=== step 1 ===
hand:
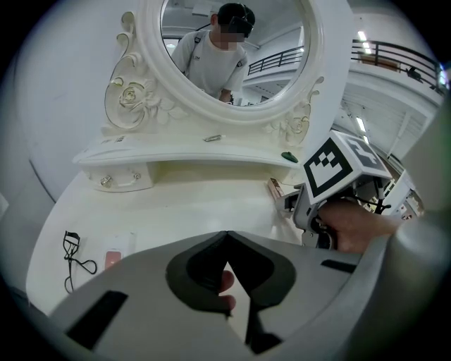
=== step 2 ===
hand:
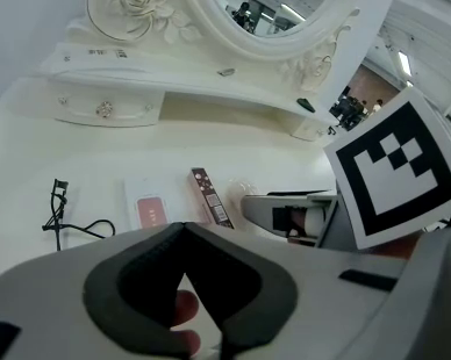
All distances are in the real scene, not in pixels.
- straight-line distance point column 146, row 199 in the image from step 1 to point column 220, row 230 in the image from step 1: 6.4 in
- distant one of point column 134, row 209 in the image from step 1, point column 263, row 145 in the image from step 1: point column 263, row 145 in the image from step 1
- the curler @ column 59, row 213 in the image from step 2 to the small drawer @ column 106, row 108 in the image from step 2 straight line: 5.8 in
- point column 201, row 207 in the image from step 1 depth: 8.2 in
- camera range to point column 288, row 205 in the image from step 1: 6.4 in
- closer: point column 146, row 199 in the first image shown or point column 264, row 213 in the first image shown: point column 146, row 199 in the first image shown
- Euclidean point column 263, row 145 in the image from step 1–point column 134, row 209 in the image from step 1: 15.5 in
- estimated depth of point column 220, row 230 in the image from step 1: 7.0 in
